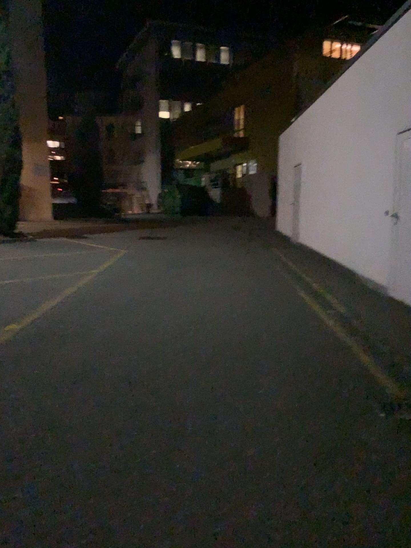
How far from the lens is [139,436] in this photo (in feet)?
8.48

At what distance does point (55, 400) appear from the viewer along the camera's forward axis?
9.88ft

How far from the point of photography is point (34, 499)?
2062 mm

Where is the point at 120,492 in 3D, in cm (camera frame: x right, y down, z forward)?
(-40, 105, 212)

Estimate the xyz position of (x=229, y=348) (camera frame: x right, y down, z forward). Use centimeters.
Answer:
(22, 73, 409)

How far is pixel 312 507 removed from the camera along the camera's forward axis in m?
2.05

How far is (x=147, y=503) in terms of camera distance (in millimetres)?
2047

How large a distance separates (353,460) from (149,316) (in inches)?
116

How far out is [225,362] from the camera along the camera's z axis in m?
3.78

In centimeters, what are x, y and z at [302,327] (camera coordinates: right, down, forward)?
(102, 63, 475)

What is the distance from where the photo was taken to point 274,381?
3436 mm

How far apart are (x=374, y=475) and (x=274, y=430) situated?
2.07 ft

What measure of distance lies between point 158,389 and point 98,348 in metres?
1.00

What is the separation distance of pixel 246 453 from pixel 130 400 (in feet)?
3.05

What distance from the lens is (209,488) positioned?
2.17 m

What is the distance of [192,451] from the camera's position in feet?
8.06

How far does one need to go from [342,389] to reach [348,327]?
1489 mm
